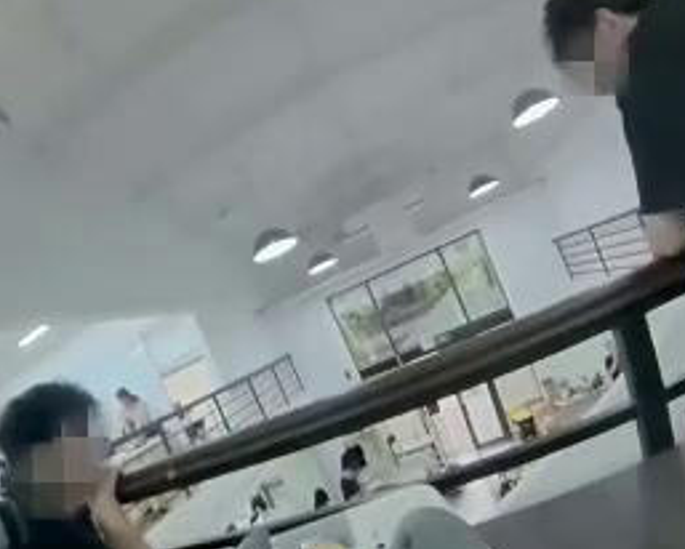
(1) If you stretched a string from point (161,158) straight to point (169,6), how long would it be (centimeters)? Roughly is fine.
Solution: 174 centimeters
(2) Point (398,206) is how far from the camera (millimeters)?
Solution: 6595 millimeters
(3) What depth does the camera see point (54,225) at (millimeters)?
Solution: 3045 millimeters
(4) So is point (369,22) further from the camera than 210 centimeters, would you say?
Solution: Yes
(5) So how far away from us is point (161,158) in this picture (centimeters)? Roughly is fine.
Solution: 394 centimeters
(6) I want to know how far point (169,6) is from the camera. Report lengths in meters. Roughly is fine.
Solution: 2.50 meters
